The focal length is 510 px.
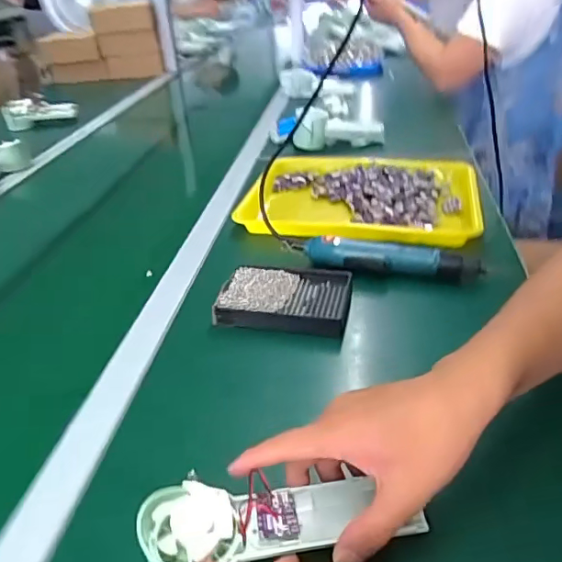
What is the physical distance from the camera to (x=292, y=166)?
0.861 metres

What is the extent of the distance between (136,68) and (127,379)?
4.972 feet

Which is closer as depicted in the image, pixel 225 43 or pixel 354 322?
pixel 354 322

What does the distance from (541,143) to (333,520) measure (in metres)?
1.180

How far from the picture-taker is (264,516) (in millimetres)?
330

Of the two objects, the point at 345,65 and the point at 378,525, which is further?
the point at 345,65

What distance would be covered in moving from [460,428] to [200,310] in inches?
13.69

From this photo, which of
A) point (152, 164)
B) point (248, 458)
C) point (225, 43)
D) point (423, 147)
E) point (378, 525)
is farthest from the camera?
point (225, 43)

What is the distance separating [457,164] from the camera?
797 mm

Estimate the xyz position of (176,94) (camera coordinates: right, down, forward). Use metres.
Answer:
(-0.346, -0.621, 1.708)

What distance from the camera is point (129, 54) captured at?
1.683 m

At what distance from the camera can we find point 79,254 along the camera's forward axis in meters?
0.861

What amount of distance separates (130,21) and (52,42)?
278mm

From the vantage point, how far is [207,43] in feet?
7.017

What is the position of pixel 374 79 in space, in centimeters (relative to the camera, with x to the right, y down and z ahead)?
(27.3, -59.1, 150.6)

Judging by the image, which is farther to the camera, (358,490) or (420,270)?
(420,270)

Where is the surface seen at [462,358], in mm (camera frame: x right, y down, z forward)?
(124, 53, 351)

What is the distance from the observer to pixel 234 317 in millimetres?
545

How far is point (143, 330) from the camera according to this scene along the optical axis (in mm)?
579

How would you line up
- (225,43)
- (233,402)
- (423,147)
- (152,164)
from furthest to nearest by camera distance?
(225,43) → (423,147) → (152,164) → (233,402)

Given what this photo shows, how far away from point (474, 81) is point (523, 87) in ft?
0.366

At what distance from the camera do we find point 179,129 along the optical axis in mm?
1309

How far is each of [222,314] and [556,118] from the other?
41.99 inches
